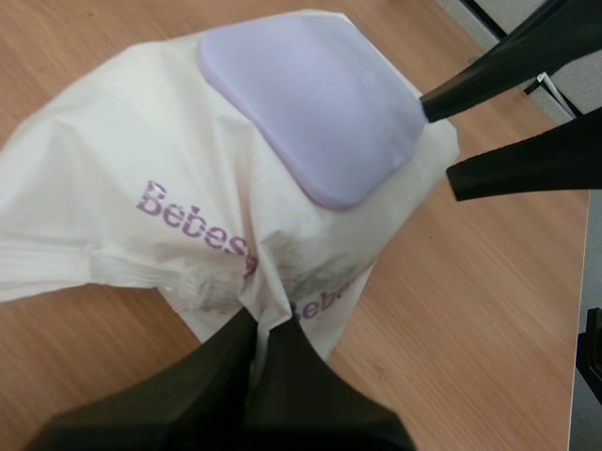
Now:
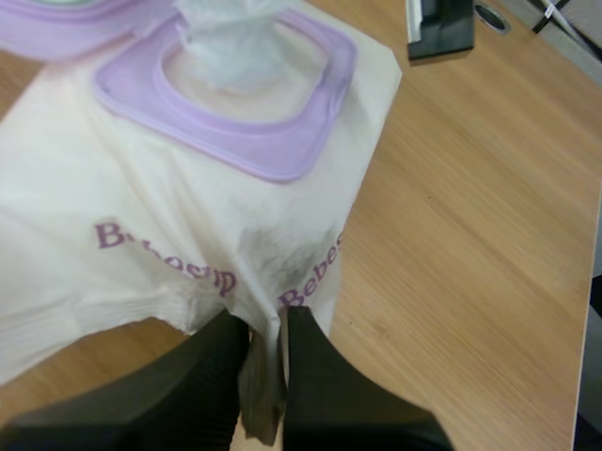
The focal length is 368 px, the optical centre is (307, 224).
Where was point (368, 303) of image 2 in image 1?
[368, 340]
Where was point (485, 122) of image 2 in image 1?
hidden
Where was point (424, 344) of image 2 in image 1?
[421, 389]
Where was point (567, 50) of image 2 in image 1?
[554, 113]
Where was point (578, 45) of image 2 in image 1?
[564, 110]
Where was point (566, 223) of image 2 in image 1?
[554, 276]
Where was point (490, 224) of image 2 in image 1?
[486, 270]
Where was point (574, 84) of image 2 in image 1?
hidden
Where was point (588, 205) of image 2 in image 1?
[573, 261]
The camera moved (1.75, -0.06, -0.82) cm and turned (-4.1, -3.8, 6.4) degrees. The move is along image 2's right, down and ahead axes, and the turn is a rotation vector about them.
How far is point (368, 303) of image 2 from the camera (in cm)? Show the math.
Match in image 1: (368, 340)
Lens distortion: small
Corrected for the turn = (368, 340) rotated by (4.1, 3.8, -6.4) degrees = (403, 304)
Parallax in x = 403 - 368 = 35 px
Pixels from centre = 403 - 307 = 96 px
Depth = (focal length · move right - pixels from centre · move ahead) / parallax = (368 · 1.75 - 96 · (-0.82)) / 35 = (644 - (-78.72)) / 35 = 722.72 / 35 = 20.6 cm
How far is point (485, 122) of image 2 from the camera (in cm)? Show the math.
Match in image 1: hidden, so can't triangulate
Estimated depth ≈ 36.0 cm
